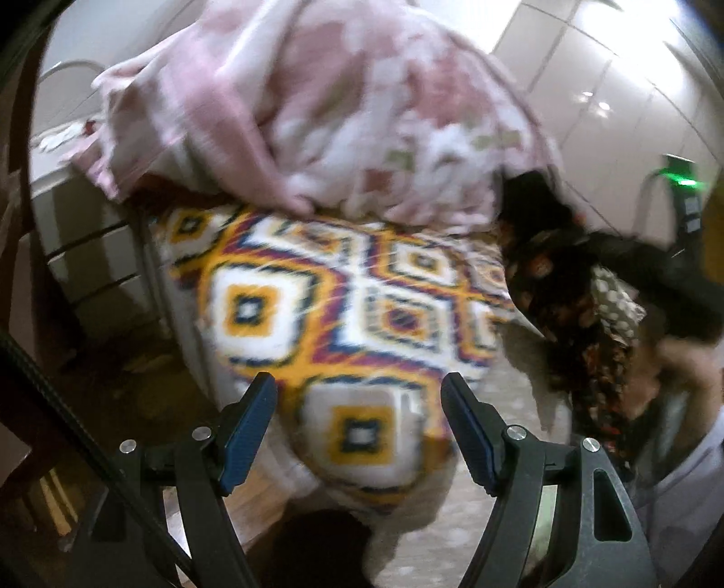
**Please report the distance between the lens and the pink garment near (x=316, y=113). Give it in metres.**
0.21 m

**Quick one: depth of the patterned cover near (x=316, y=307) in metres?**
0.21 m

**what depth is the surface at (x=204, y=110) at
Give it in metres.**
0.14 m

**I'm trying to figure out if the surface at (x=330, y=407) or the dark printed cloth near (x=575, y=311) is closer to the camera. Which?**
the surface at (x=330, y=407)

